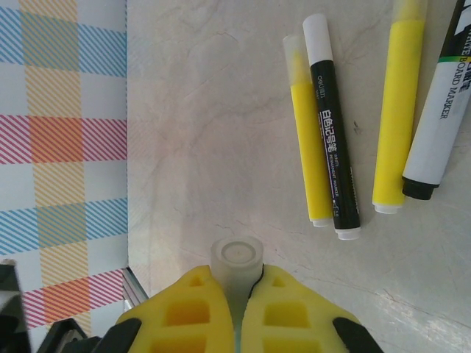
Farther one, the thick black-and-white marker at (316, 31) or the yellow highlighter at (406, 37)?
the thick black-and-white marker
